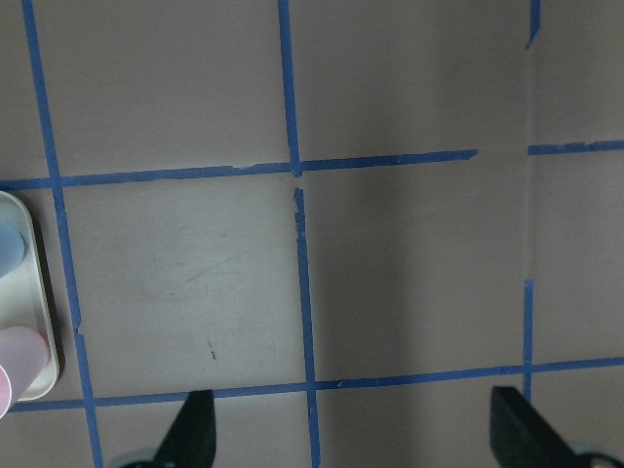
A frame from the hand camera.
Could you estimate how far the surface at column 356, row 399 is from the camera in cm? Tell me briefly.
50.1 centimetres or so.
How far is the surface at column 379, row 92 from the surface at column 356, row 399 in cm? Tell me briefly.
Approximately 32.8 centimetres.
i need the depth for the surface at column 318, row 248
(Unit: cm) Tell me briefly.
It's 47.1 centimetres away.
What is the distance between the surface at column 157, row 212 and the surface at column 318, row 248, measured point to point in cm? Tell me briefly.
About 16.8 centimetres, straight-line.
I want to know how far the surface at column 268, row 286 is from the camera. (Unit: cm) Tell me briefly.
Somewhere near 47.6 centimetres.
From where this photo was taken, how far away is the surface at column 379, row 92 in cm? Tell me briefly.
Estimated at 44.7 centimetres.
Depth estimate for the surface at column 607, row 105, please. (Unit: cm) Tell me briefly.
Around 45.8 centimetres.
